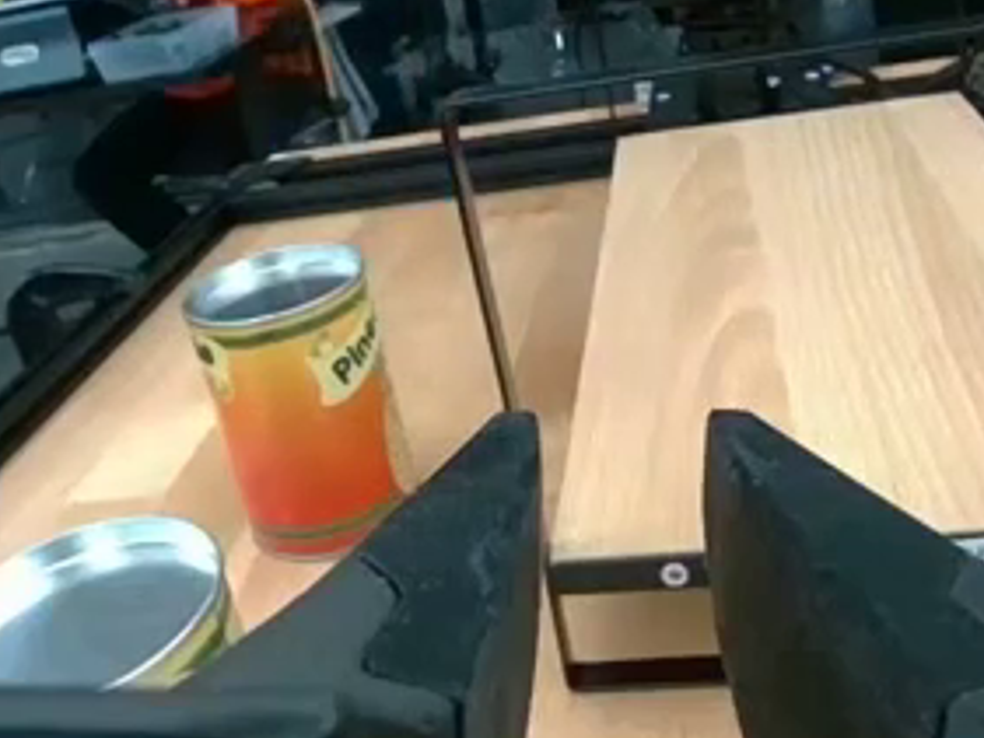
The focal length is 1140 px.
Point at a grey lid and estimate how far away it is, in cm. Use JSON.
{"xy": [75, 617], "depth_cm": 26.0}
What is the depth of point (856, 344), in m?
0.40
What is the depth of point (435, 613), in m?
0.07
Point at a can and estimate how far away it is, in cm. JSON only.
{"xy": [278, 309], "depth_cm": 40.9}
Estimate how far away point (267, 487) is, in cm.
40.8
